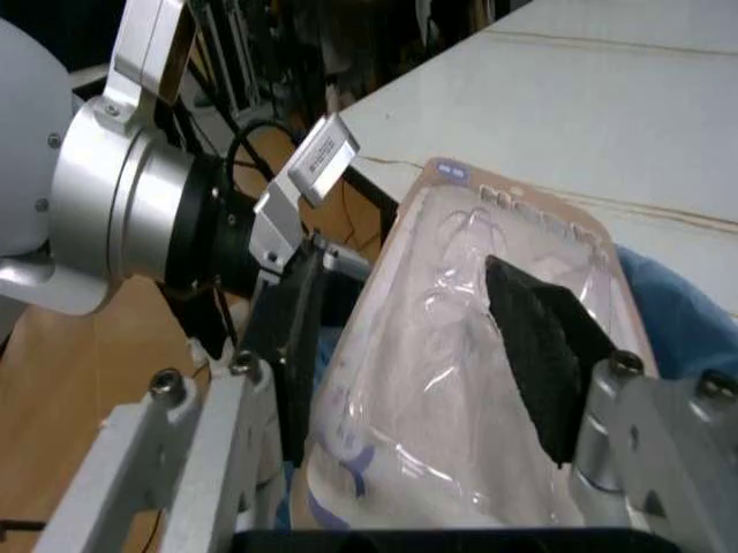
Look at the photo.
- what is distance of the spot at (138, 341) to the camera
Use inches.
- 64.7in.
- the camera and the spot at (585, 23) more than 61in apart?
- No.
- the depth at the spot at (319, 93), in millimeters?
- 2412mm.
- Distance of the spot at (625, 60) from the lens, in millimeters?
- 550mm.
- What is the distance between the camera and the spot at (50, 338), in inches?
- 69.2in.
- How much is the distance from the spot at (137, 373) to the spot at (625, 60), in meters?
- 1.729m.
